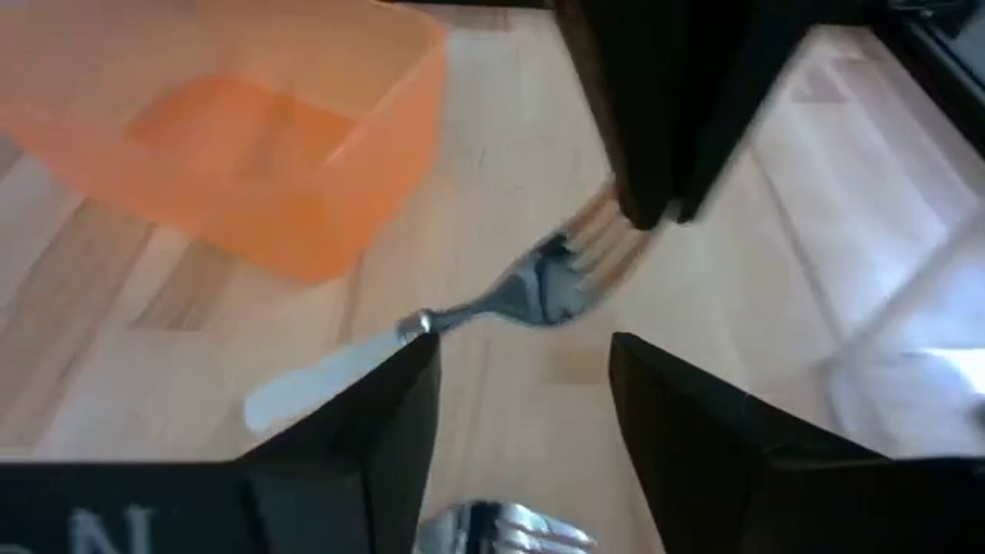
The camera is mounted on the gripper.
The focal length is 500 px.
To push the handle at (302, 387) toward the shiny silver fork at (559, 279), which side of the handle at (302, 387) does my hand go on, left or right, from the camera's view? Left
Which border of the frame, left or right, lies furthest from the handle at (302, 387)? Right
